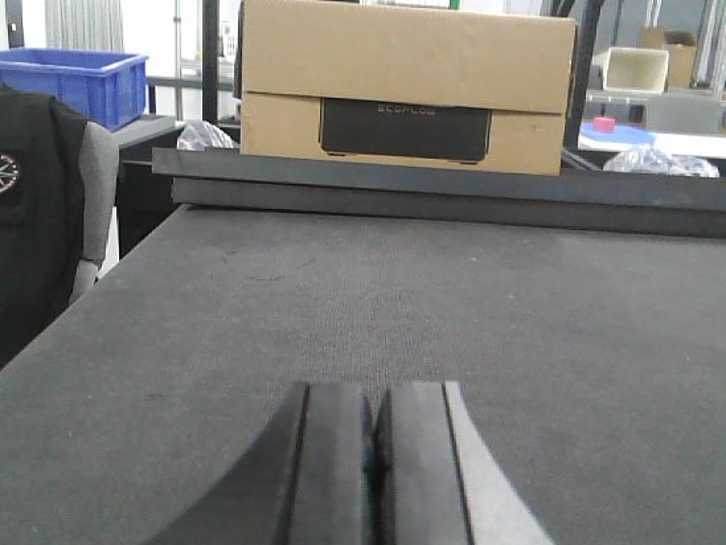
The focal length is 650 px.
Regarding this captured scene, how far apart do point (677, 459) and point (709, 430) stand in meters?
0.052

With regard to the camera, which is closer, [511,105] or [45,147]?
[511,105]

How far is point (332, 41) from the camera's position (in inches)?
35.01

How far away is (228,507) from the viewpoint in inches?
3.19

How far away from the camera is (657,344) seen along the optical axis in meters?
0.590

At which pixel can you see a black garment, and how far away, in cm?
[1, 201], 102.9 cm

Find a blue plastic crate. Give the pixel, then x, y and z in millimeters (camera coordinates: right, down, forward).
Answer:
(61,77), at (-693, -450, 1500)

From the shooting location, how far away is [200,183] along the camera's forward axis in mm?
919

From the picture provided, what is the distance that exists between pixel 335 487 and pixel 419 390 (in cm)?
2.7

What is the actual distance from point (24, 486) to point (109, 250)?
90.5 centimetres

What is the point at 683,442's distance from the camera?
44.2 centimetres

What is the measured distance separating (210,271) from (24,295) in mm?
467

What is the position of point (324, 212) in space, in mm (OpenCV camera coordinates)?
(-55, -86, 932)

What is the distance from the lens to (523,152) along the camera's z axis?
94.3 centimetres

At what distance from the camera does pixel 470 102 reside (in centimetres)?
91.7

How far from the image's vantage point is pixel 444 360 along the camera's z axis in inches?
20.98

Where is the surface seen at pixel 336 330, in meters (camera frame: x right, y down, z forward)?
(-0.023, 0.050, 0.578)

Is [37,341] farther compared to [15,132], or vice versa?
[15,132]

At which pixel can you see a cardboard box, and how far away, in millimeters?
(406,82), 904 millimeters
